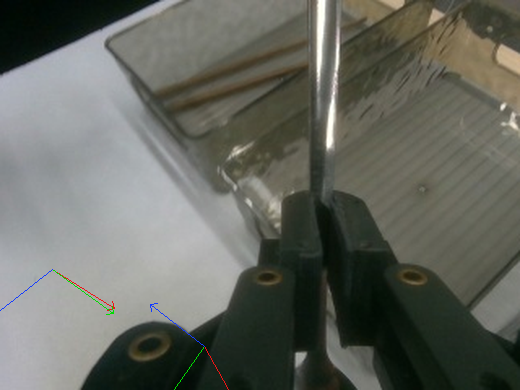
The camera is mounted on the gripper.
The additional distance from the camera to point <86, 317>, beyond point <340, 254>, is 19.2 cm.
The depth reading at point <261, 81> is 36.7 cm.
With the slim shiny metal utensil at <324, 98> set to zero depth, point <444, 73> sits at 25.1 cm.
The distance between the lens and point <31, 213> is 32.5 cm.
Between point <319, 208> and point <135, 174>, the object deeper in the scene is point <135, 174>.
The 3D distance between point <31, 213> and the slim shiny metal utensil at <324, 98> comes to 32.6 cm.
